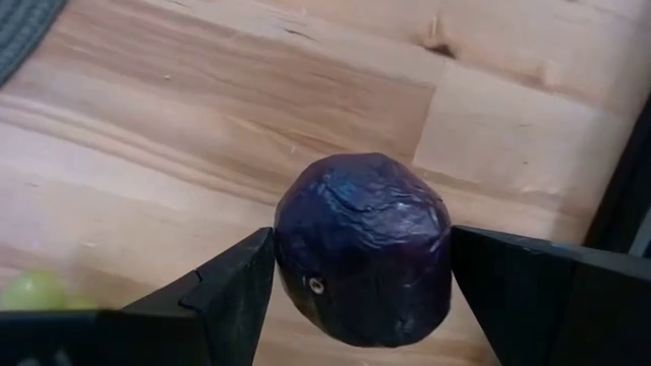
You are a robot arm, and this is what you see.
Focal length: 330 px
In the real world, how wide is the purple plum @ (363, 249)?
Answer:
Roughly 2.0 in
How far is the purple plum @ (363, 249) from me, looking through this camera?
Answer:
Roughly 3.5 in
